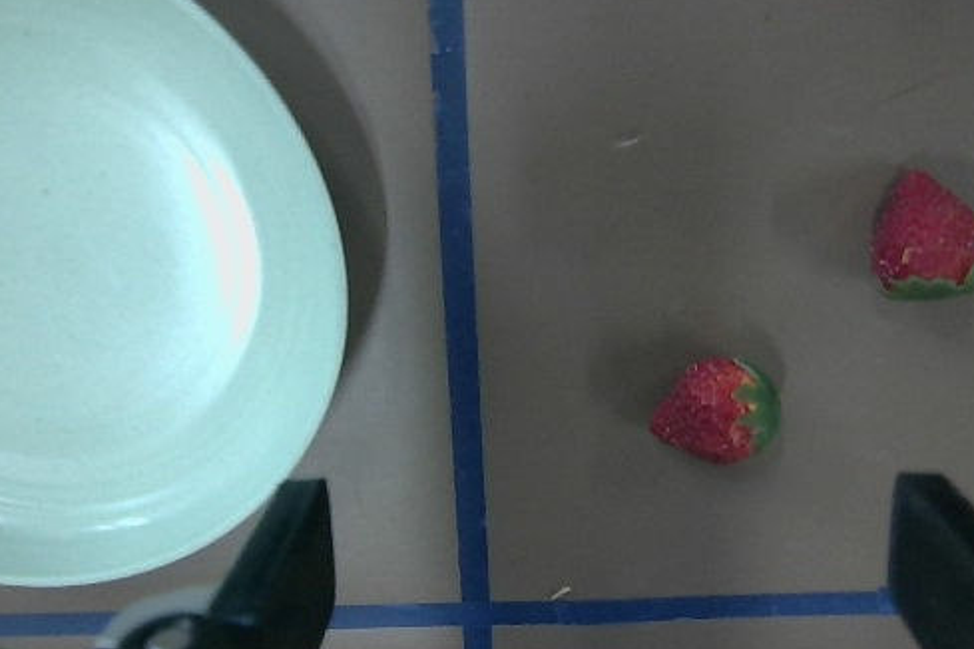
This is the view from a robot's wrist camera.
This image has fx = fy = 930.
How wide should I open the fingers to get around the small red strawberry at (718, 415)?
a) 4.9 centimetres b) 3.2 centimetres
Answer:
b) 3.2 centimetres
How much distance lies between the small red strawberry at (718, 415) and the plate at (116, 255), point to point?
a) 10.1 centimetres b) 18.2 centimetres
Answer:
b) 18.2 centimetres
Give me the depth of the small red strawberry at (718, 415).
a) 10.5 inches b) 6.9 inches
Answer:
a) 10.5 inches
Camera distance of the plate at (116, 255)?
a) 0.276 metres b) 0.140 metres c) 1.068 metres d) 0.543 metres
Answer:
a) 0.276 metres
